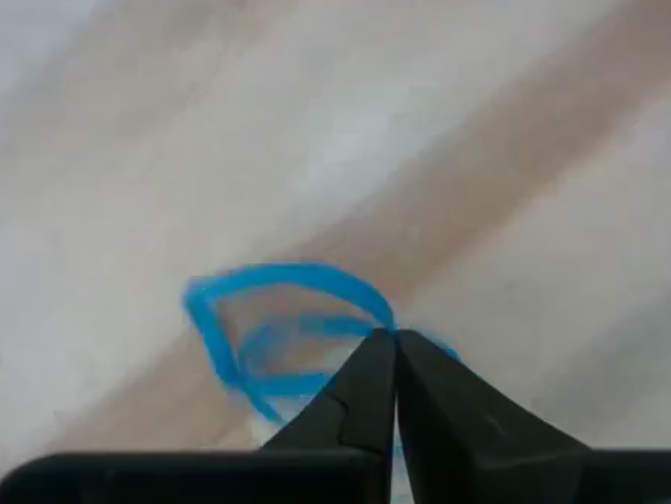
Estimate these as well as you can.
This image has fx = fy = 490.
Input: Who's closer to the camera, the point at [566, 121] or the point at [54, 325]?
Output: Going with the point at [566, 121].
Input: Estimate how far from the lens the point at [124, 238] is.
Output: Somewhere near 0.158 meters.
Input: Using depth, how far is the point at [159, 116] from the point at [54, 325]?
Output: 0.076 meters
Input: Tell me the distance from the viewpoint to the point at [291, 270].
Output: The point at [291, 270] sits about 0.150 meters away.
Input: camera to the point at [365, 223] distance pls
Output: Looks like 0.146 meters.
Input: Find the distance between the point at [448, 137] and the camera.
Output: 0.141 meters from the camera.
